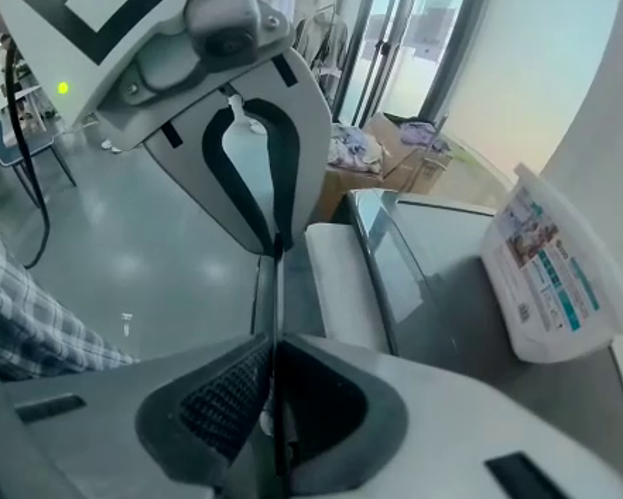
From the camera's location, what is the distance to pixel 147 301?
82.2cm

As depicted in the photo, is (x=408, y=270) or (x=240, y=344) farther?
(x=408, y=270)

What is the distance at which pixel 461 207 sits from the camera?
0.885ft

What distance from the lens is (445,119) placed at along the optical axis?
71.3cm

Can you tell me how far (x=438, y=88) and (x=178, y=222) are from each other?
1.91 meters

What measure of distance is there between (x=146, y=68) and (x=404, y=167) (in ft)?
3.69

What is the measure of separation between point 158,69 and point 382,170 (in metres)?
1.14

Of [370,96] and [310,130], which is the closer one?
[310,130]

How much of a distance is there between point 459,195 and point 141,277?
6.020ft

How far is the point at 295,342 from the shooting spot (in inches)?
3.98

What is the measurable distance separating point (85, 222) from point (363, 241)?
5.442ft

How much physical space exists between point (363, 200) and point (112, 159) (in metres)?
2.20

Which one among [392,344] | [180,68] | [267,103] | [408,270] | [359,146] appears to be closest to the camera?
[180,68]

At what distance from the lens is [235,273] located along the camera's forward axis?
3.446ft

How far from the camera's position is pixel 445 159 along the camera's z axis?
980mm

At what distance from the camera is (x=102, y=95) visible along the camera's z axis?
0.05 meters

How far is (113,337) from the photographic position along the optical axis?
678mm

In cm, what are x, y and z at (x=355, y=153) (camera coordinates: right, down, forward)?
(22.0, -45.9, 96.7)

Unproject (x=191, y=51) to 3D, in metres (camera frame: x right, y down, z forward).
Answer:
(-0.047, -0.082, 0.058)

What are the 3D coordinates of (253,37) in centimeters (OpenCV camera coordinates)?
(-2.1, -8.7, 6.1)

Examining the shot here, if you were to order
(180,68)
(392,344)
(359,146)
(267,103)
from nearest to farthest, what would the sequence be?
(180,68) < (267,103) < (392,344) < (359,146)

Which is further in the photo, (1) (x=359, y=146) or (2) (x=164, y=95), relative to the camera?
(1) (x=359, y=146)

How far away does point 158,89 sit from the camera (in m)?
0.06
